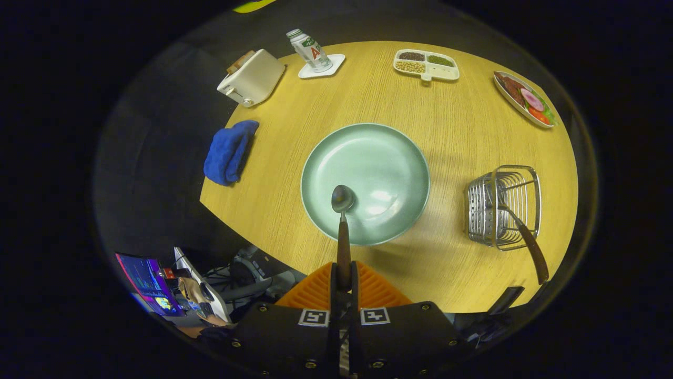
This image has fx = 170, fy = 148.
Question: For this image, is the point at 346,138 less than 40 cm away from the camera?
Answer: Yes

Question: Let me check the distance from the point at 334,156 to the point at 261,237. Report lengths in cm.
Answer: roughly 24.3 cm

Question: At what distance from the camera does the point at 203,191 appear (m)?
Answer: About 0.467 m.

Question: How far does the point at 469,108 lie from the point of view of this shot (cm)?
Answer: 21.2 cm from the camera.

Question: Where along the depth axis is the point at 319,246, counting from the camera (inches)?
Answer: 11.0 in.

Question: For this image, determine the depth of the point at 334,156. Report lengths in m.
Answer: Looks like 0.284 m.

